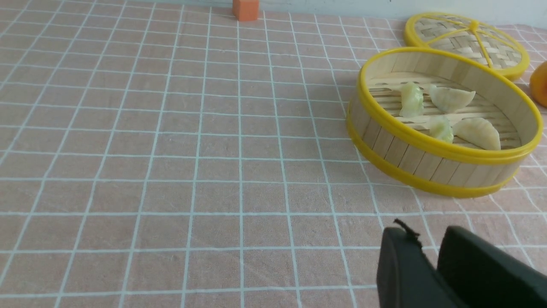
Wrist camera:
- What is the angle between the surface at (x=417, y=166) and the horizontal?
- 89 degrees
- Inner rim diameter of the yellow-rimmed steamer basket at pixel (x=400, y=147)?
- 212 millimeters
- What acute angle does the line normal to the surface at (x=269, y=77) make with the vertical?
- 0 degrees
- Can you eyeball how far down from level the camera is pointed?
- 43 degrees
